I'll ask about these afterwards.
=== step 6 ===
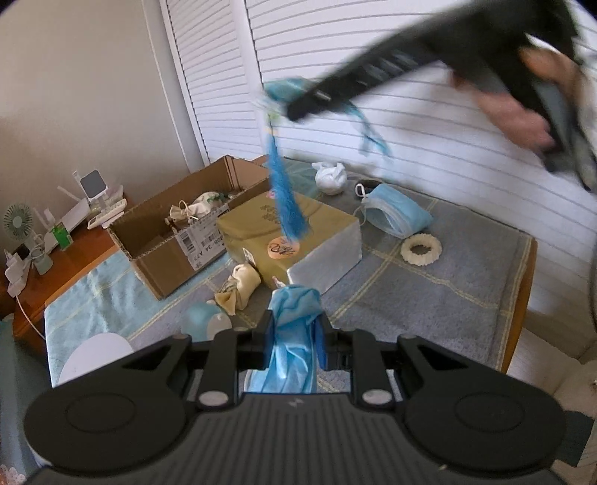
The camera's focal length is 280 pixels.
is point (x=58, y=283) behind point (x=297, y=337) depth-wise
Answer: Yes
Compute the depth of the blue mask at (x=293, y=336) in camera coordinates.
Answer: 5.1 in
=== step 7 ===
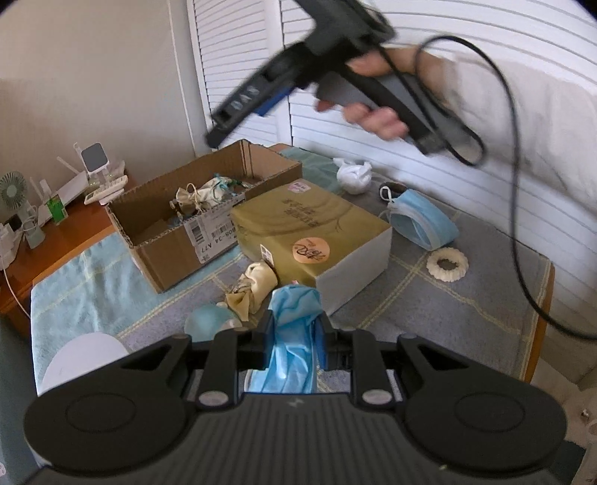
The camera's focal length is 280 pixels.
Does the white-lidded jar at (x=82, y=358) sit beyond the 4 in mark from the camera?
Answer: Yes
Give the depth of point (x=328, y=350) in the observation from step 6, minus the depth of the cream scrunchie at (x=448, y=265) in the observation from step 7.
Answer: -6.6 in
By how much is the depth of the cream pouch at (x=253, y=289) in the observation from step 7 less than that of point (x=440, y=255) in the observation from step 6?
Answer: 1.8 in
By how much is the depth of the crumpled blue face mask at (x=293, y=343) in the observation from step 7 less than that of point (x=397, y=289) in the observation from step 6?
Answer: 5.5 in
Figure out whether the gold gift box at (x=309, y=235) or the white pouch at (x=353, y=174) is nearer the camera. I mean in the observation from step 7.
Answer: The gold gift box
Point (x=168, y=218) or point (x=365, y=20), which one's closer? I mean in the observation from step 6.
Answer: Point (x=365, y=20)
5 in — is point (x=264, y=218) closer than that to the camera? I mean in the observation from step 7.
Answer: No
